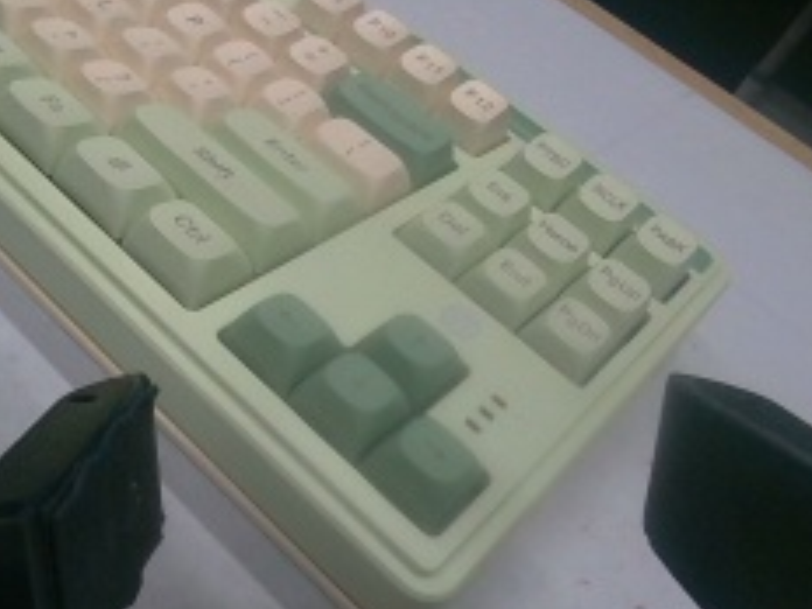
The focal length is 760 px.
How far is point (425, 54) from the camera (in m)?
0.219
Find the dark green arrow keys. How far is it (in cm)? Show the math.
Position in the image: (358, 386)
Edges: (284, 295), (485, 484)
Size in the image = √((485 - 284)² + (484 - 295)²) = 276 px
Physical size ≈ 5.4 cm
Distance = focal length × physical size / size in the image = 760 × 5.4 / 276 = 14.9 cm
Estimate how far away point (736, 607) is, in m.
0.086
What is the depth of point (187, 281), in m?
0.153
